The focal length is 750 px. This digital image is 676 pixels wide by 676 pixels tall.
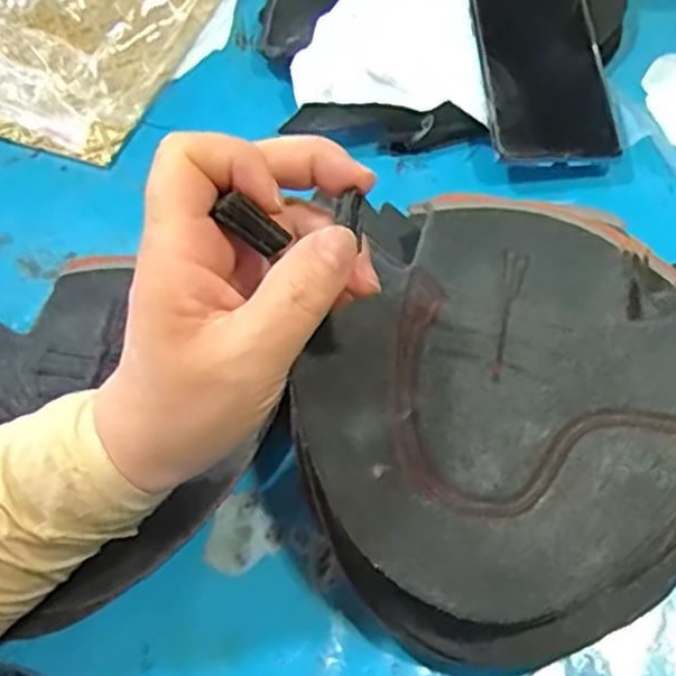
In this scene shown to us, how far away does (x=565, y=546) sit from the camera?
26.9 cm

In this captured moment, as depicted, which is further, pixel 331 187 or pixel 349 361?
pixel 349 361

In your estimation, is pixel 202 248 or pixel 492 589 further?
pixel 492 589

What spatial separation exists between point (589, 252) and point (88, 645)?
0.895 ft

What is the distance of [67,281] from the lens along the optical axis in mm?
409

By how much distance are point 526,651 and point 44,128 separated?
0.396 meters

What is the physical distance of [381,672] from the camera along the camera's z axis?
30.8 cm

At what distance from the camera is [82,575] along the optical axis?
326 millimetres

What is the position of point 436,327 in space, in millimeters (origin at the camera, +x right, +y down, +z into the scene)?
(40, -4, 306)

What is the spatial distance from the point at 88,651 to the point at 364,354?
17.2cm

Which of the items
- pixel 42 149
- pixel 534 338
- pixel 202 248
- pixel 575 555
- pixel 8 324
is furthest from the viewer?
pixel 42 149

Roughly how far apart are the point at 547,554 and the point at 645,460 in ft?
0.168

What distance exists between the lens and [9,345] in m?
0.384

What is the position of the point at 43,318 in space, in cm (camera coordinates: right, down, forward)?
(-15.6, -1.0, 39.6)

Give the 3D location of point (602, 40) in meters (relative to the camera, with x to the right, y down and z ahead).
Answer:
(0.163, -0.183, 0.454)

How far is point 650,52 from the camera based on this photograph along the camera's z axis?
470 mm

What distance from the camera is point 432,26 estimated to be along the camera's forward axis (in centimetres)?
48.1

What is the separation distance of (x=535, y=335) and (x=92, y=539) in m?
0.188

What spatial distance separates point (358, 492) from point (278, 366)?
2.86 inches

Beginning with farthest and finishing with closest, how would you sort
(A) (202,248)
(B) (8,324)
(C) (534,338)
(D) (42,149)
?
(D) (42,149)
(B) (8,324)
(C) (534,338)
(A) (202,248)

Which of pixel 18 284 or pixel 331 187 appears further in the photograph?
pixel 18 284

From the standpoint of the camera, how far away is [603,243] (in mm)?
326

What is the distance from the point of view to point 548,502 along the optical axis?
0.276 metres
